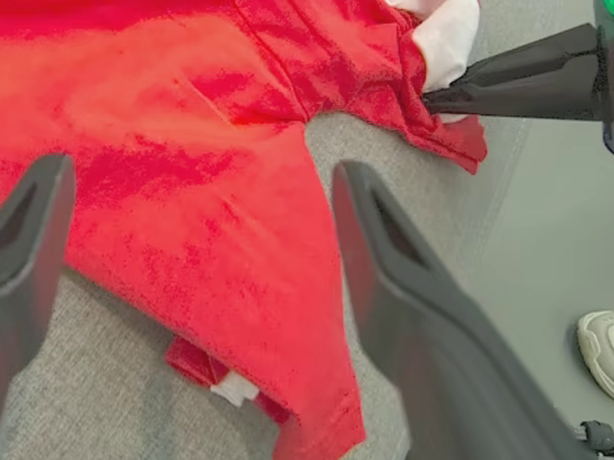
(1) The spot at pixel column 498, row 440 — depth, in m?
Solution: ~0.070 meters
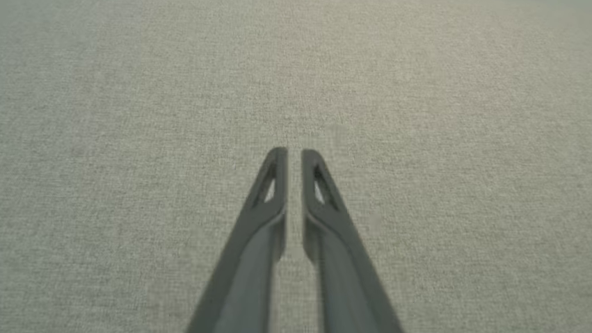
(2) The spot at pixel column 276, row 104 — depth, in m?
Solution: ~0.231 meters
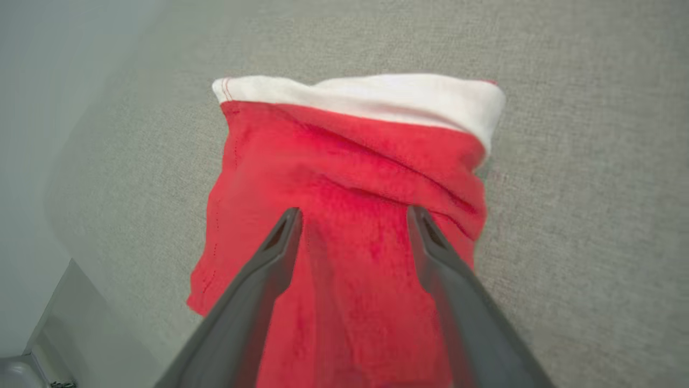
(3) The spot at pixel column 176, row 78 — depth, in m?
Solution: ~0.298 meters
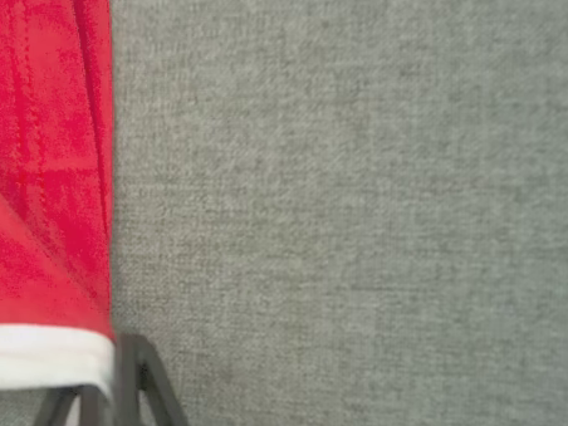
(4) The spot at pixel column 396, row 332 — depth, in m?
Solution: ~0.116 meters
